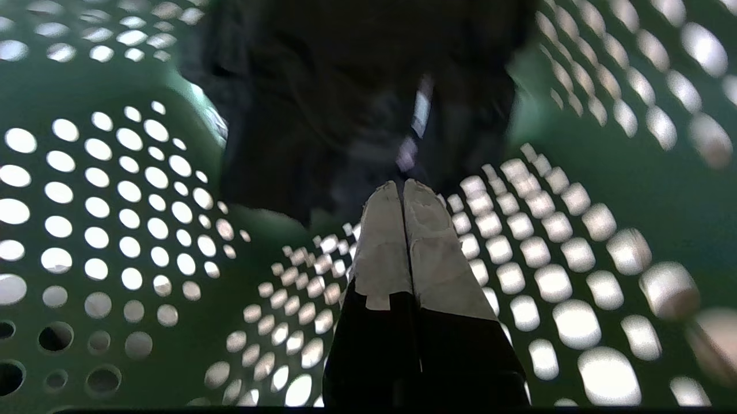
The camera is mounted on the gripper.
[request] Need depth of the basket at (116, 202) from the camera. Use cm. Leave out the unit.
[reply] 28.6
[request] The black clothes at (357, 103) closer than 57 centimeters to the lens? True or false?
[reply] True.
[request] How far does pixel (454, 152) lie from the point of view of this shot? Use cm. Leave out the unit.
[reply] 30.7
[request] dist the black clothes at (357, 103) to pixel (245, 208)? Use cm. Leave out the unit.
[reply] 16.6
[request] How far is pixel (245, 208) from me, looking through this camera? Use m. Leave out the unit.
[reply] 0.377
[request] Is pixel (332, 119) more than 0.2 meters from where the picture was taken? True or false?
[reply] True.
